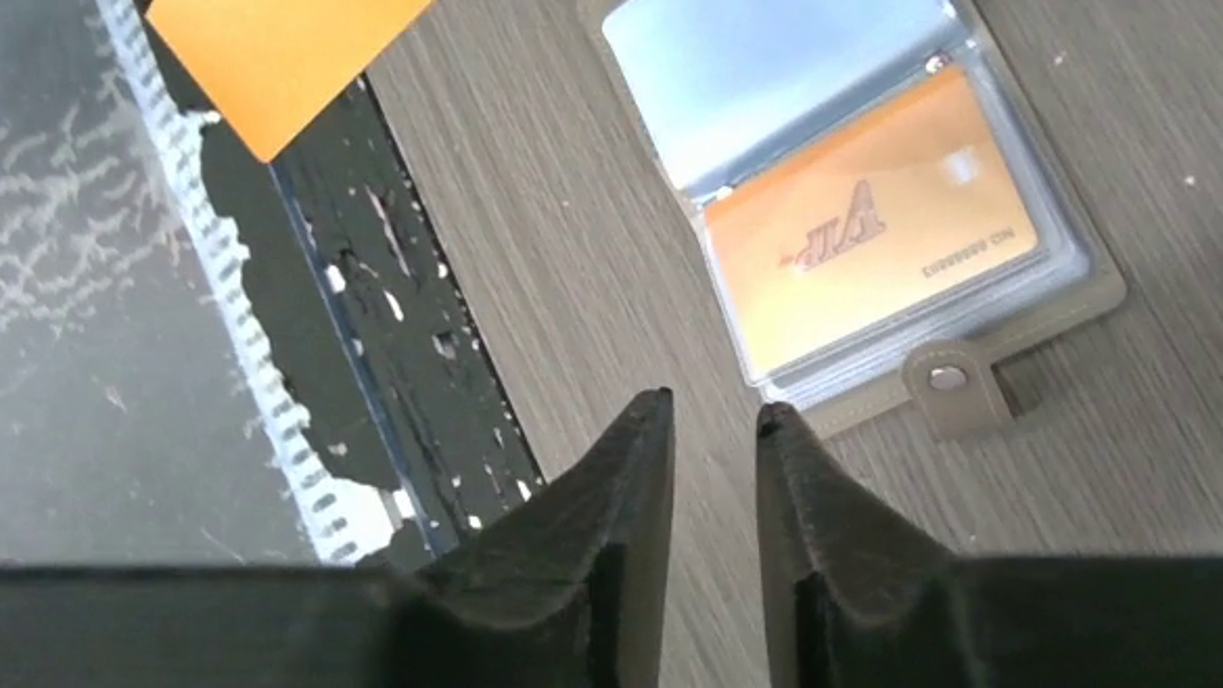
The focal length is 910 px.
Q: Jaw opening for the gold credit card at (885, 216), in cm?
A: About 5.2 centimeters
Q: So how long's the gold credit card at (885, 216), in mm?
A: About 84 millimeters
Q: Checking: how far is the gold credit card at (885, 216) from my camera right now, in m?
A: About 0.240 meters
